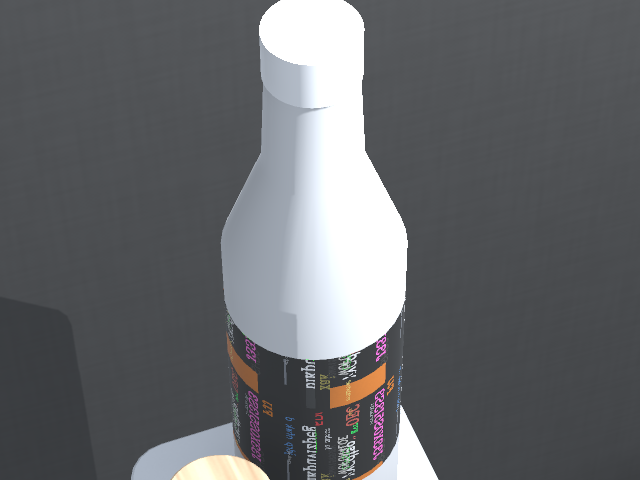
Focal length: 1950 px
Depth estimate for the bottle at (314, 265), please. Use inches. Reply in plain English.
Relative to the camera, the bottle at (314, 265) sits at a depth of 23.6 inches.
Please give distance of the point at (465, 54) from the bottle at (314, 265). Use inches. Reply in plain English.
The Euclidean distance from the point at (465, 54) to the bottle at (314, 265) measures 6.5 inches.
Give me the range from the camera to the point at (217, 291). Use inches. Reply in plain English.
The camera's distance to the point at (217, 291) comes out to 31.0 inches.
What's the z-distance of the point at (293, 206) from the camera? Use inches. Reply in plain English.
The camera sees the point at (293, 206) at a depth of 23.2 inches.
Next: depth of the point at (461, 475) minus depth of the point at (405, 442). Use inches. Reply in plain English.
Compared with the point at (405, 442), the point at (461, 475) is farther from the lens by 8.2 inches.
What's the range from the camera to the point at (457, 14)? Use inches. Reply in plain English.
The point at (457, 14) has a depth from the camera of 28.2 inches.
